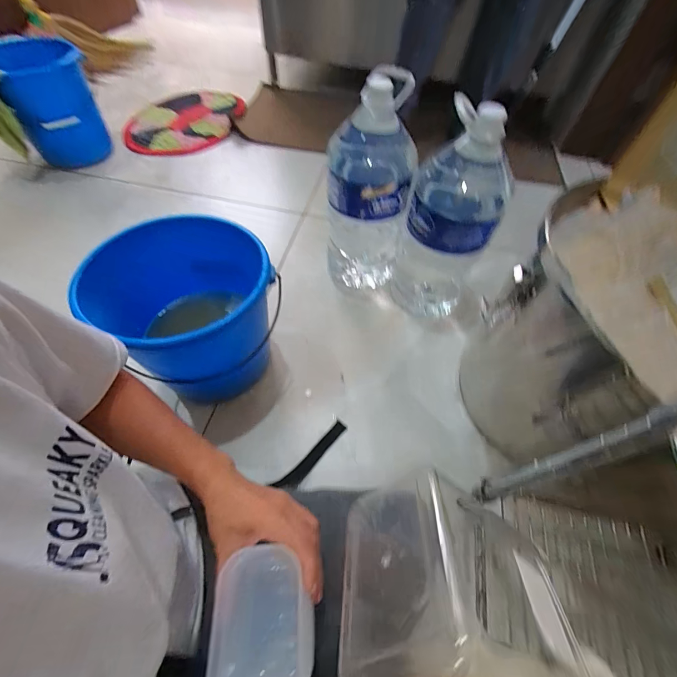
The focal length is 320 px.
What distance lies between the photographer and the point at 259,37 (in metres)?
1.734

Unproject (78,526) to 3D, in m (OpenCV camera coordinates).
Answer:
(-0.165, 0.119, 0.206)

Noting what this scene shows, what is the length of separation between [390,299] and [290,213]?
0.445 metres

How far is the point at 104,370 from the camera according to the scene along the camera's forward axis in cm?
31.9

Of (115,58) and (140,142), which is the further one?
(115,58)

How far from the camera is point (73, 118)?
3.082 ft

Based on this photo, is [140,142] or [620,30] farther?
[140,142]

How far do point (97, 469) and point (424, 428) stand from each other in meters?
0.510

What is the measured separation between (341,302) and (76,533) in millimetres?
639

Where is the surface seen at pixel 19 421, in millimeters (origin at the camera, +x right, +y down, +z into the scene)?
(-187, 48, 191)

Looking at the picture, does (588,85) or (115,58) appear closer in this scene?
(588,85)

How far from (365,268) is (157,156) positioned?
909 millimetres

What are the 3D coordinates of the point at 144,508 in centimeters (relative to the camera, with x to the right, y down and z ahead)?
(-16.9, 14.7, 28.2)

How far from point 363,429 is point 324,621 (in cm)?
29.2

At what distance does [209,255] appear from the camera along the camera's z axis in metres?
0.578

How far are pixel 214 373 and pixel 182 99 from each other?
4.970ft

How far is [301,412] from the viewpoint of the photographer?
627 mm

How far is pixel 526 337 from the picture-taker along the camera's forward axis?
1.644 feet

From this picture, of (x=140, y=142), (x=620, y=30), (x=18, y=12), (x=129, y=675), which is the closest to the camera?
(x=129, y=675)

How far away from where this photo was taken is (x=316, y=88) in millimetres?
1547

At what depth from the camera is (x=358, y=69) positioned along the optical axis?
1.352 m

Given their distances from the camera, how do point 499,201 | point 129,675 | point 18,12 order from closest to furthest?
point 129,675, point 499,201, point 18,12

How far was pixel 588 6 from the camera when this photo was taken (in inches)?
35.31
